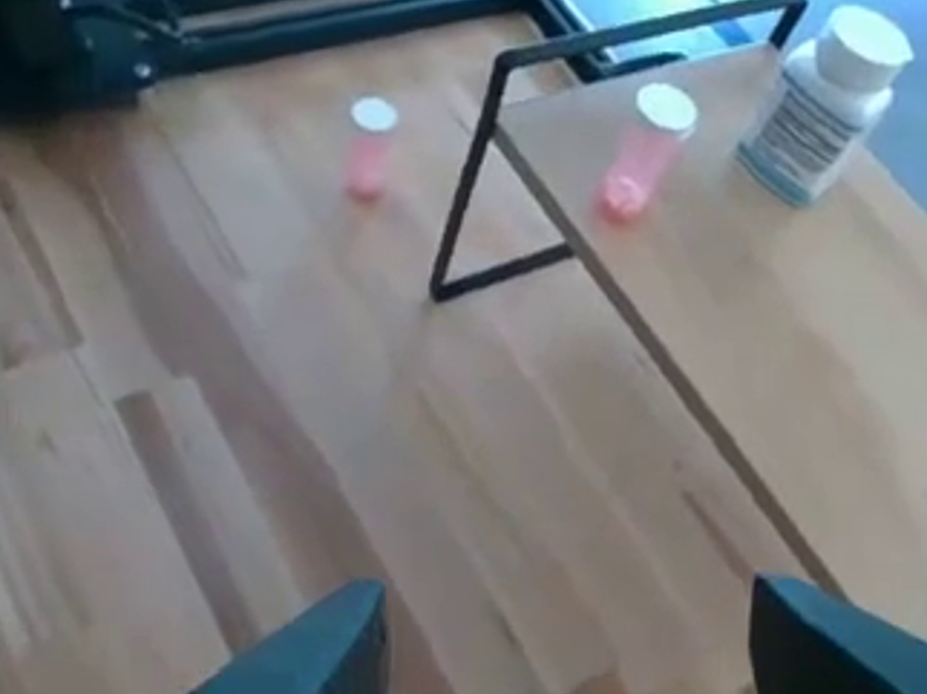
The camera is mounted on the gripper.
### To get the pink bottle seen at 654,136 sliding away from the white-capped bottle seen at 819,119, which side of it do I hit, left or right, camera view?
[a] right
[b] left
[a]

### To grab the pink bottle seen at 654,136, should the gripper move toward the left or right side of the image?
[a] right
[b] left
[a]

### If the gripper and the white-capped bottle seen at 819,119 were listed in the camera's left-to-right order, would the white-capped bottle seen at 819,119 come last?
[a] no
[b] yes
[b]

